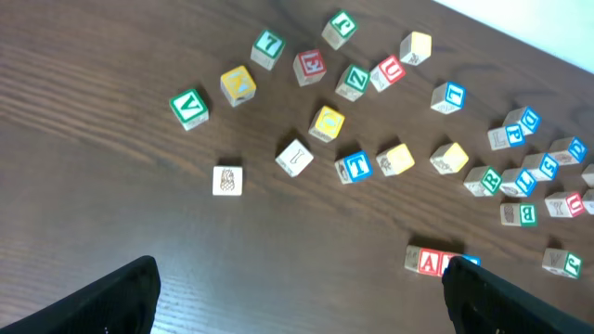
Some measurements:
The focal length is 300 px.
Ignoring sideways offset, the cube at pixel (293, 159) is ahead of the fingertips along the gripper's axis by 10 in.
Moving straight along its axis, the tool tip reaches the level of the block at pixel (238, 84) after 11 in.
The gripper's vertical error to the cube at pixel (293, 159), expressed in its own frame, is 3 in down.
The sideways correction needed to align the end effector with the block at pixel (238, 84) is 3 in left.
